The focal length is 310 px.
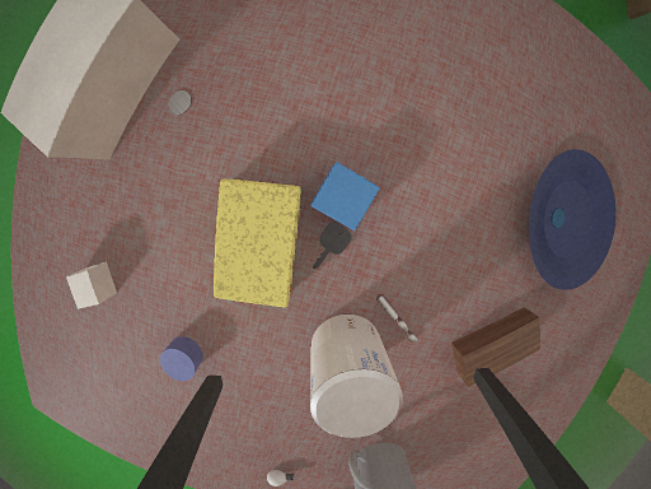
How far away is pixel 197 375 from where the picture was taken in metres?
0.330

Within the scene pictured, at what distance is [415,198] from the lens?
0.977ft

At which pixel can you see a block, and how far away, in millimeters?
(345, 196), 254 millimeters

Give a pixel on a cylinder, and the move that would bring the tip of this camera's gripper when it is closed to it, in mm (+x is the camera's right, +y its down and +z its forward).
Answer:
[181, 358], offset (-164, 68, 183)

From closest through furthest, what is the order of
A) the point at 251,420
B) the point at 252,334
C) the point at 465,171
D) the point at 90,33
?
1. the point at 90,33
2. the point at 465,171
3. the point at 252,334
4. the point at 251,420

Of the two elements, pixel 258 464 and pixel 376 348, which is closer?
pixel 376 348

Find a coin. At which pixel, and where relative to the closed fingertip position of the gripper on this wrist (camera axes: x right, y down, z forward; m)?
(179, 102), offset (-0.157, -0.196, 0.157)

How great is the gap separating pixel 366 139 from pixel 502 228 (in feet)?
0.587

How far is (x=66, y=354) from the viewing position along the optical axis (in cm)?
32.3

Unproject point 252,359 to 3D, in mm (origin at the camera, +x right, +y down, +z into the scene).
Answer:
(-82, 129, 327)

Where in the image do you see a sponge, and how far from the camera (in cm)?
(256, 241), 26.0 cm

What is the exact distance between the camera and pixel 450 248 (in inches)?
12.19

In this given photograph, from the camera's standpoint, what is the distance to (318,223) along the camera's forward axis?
300 millimetres

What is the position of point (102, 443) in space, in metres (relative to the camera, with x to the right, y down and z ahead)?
(-0.382, 0.341, 0.360)

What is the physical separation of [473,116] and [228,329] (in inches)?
13.64

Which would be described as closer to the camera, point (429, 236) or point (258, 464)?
point (429, 236)

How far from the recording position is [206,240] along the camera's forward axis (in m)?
0.299

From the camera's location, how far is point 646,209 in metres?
0.311

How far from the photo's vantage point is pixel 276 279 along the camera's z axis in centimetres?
26.7

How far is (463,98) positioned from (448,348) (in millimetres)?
279

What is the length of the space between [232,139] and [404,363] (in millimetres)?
305

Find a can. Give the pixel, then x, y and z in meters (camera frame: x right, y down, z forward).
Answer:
[351, 378], at (0.019, 0.098, 0.212)

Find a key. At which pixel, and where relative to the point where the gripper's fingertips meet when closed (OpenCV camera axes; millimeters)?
(333, 241), offset (-2, -56, 190)
